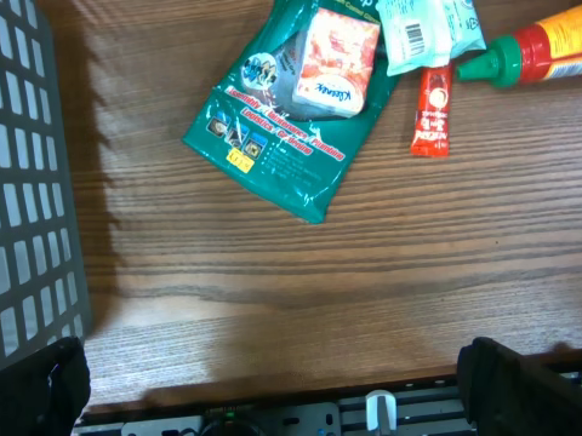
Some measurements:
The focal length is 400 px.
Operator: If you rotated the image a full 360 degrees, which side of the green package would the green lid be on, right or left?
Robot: right
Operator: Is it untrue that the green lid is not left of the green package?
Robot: no
